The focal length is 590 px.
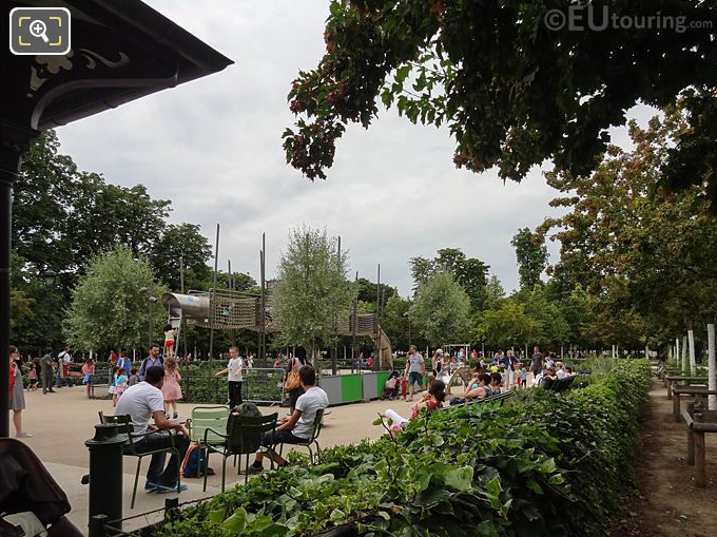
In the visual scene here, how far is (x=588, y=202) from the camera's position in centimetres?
1545

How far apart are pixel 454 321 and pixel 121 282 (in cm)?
2852

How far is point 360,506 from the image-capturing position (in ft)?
8.55

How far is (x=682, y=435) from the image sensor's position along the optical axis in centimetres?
1162

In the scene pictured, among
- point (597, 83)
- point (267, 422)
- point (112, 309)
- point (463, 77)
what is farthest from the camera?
point (112, 309)

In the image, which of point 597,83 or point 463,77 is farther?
point 463,77

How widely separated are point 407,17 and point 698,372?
25561 mm

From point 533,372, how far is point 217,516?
21864mm

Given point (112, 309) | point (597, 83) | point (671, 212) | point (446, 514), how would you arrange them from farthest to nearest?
point (112, 309) → point (671, 212) → point (597, 83) → point (446, 514)

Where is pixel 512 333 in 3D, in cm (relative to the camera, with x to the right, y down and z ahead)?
(1292, 547, 4914)

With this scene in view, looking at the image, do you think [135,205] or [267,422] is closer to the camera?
[267,422]

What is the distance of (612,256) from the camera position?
539 inches

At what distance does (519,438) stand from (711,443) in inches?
351

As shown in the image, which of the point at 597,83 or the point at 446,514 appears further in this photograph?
the point at 597,83

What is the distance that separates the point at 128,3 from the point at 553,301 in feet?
212

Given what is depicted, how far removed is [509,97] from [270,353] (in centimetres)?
6269

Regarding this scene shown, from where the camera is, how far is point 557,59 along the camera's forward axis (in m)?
3.76

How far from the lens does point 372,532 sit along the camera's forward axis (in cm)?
247

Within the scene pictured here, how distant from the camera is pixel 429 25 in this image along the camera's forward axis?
160 inches

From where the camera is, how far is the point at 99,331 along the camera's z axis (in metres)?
32.1

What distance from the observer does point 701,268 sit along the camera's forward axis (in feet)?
37.2

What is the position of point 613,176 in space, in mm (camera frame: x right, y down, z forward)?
(6805, -2451, 15676)

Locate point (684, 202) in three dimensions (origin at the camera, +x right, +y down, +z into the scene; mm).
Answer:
(6252, -1273, 11236)
